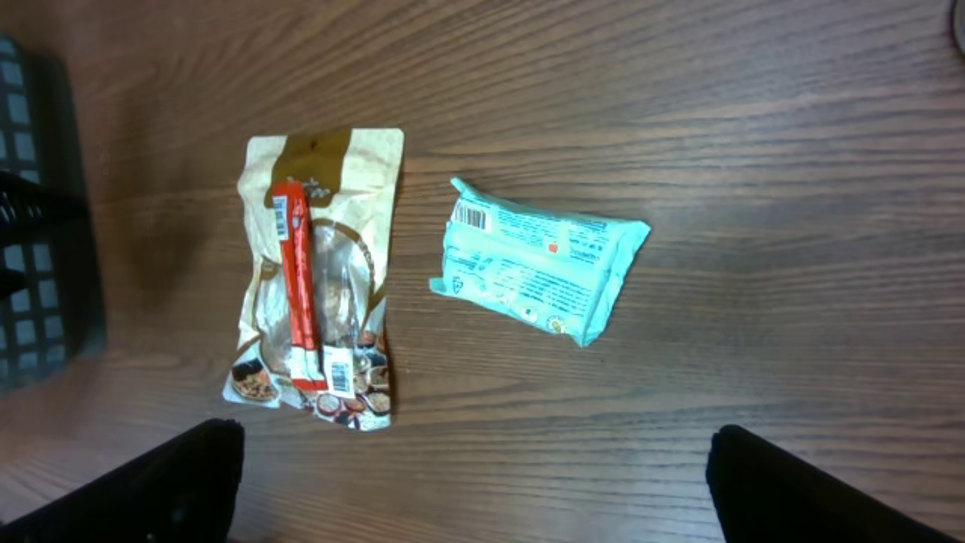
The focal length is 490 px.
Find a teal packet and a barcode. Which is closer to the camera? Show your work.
Teal packet: at (537, 263), depth ≈ 29.6 cm
Barcode: at (279, 201), depth ≈ 36.2 cm
Comparison: 29.6 < 36.2
Closer to the camera: teal packet
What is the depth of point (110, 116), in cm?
49.8
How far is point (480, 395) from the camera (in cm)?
34.6
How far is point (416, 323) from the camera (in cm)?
36.2
